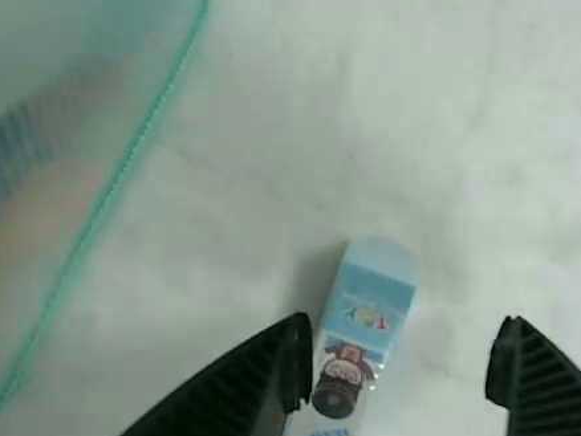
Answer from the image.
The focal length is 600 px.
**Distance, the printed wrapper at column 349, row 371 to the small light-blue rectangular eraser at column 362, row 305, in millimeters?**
15 mm.

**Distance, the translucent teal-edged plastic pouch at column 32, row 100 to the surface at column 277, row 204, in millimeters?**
62 mm.

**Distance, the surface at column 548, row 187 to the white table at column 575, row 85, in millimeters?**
24 mm.

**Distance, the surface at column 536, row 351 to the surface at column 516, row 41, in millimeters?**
68 mm.

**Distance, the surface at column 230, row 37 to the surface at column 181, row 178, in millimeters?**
36 mm.

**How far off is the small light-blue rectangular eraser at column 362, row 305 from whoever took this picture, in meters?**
0.132 m.

